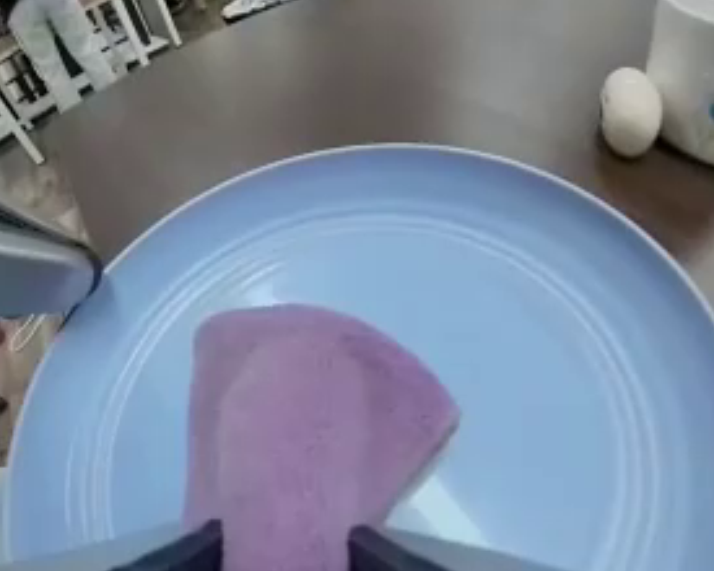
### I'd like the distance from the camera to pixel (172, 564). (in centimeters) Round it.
About 6 cm from the camera.

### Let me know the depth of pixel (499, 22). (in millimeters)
It's 396 mm away.

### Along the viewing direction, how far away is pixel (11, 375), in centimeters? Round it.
Depth: 104 cm.

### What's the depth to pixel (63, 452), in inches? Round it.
Roughly 4 in.

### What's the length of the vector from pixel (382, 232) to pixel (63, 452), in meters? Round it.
It's about 0.16 m.

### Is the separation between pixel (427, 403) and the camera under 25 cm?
Yes

